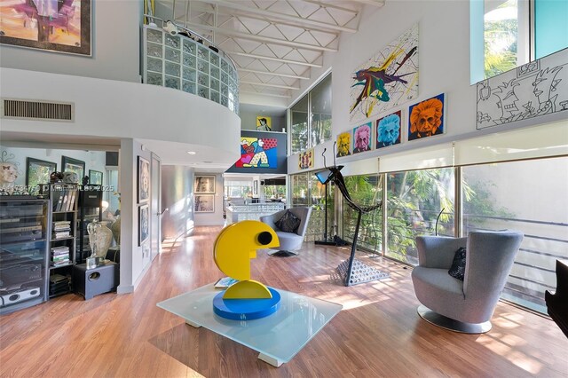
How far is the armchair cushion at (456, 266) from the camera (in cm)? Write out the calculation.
Edge pixels: (461, 246), (458, 279)
Actual size ≈ 36.7 cm
Size in pixels = √((461 - 458)² + (279 - 246)²) = 33 px
Focal length ≈ 250 px
Distance from the camera = focal length × actual size / size in pixels = 250 × 36.7 / 33 = 278.0 cm
